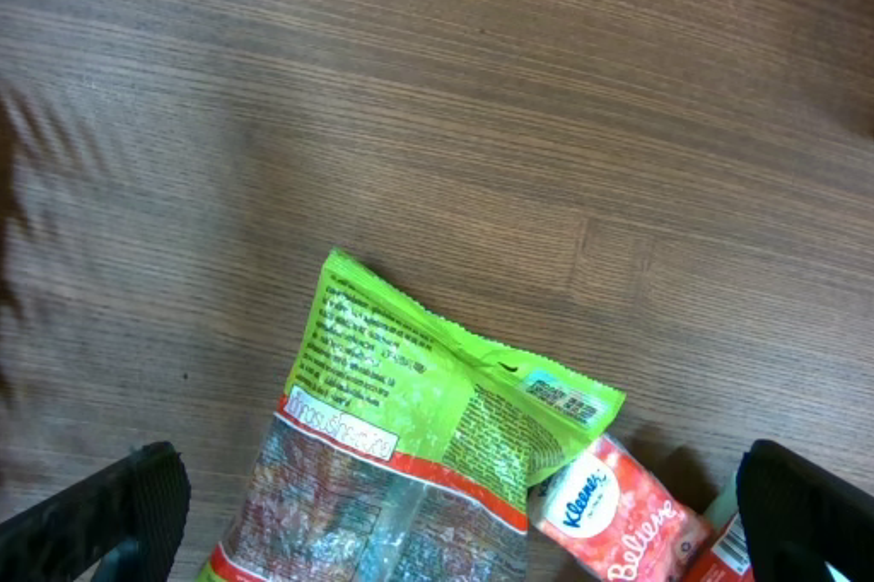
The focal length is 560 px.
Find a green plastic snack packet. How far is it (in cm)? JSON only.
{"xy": [432, 419], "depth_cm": 22.2}
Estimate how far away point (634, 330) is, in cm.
28.0
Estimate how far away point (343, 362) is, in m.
0.22
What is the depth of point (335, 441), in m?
0.22
